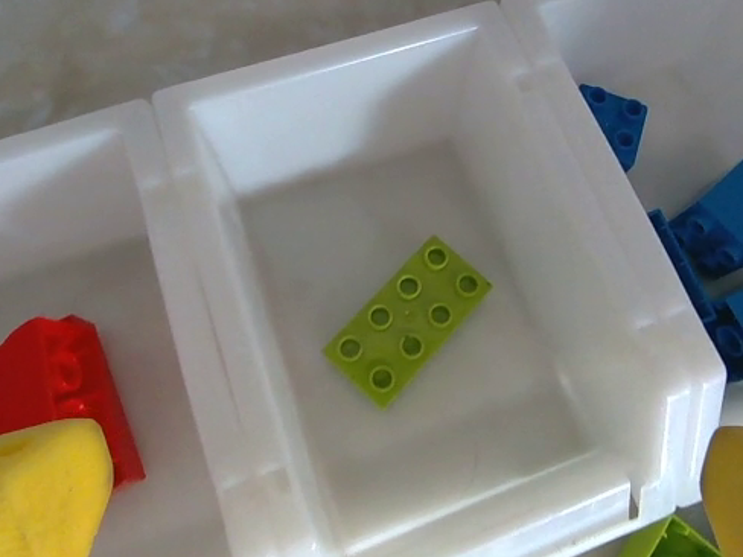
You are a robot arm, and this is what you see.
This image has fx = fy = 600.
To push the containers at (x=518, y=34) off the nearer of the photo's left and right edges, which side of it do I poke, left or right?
left
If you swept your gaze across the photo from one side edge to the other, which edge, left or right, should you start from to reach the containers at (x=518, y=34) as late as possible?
left
